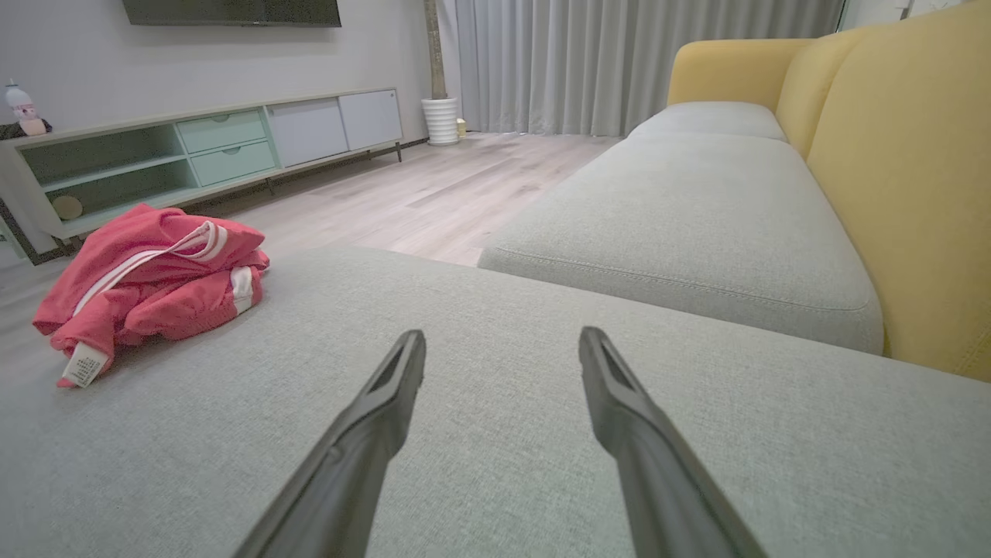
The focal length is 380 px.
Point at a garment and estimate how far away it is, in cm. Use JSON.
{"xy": [163, 272], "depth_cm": 36.5}
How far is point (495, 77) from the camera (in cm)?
369.9
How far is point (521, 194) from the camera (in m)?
2.008
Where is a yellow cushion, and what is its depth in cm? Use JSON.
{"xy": [900, 156], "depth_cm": 54.7}
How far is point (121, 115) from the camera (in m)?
1.676
